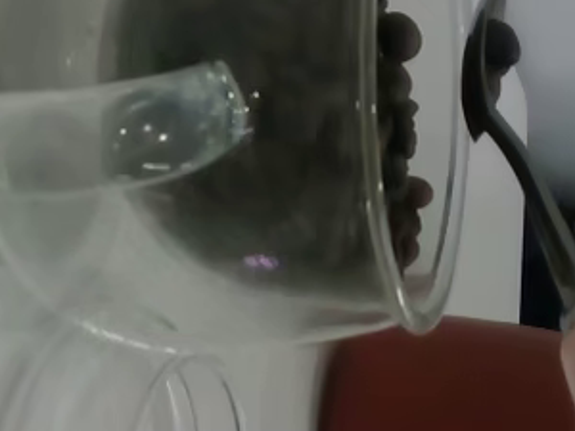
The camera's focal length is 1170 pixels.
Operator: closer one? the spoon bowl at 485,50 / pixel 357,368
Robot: The spoon bowl at 485,50
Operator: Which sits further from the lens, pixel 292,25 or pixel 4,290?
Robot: Pixel 4,290
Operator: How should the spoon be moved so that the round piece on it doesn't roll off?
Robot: slowly, keeping it level
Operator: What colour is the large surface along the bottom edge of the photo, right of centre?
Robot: dark red
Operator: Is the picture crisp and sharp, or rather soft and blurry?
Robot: soft and blurry
